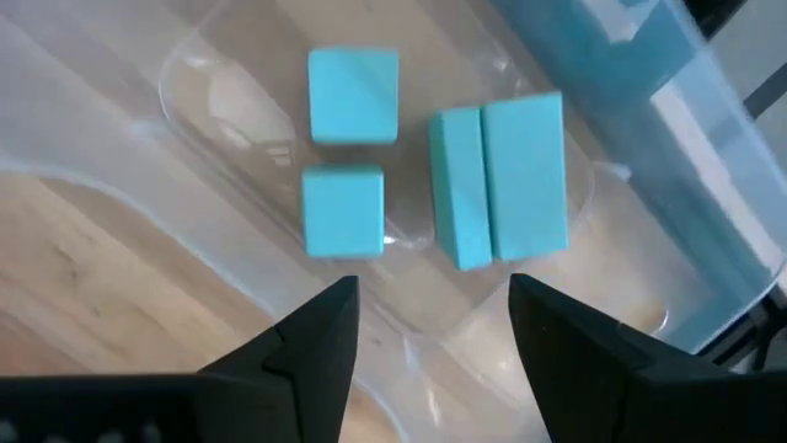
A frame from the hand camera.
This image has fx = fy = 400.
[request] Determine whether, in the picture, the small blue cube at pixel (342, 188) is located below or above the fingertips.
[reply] above
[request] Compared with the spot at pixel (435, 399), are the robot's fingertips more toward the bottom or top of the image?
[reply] top
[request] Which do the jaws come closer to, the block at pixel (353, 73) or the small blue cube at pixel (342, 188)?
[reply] small blue cube
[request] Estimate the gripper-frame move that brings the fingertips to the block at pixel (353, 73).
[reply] 0.026 m to the left / 0.056 m up / 0.046 m forward
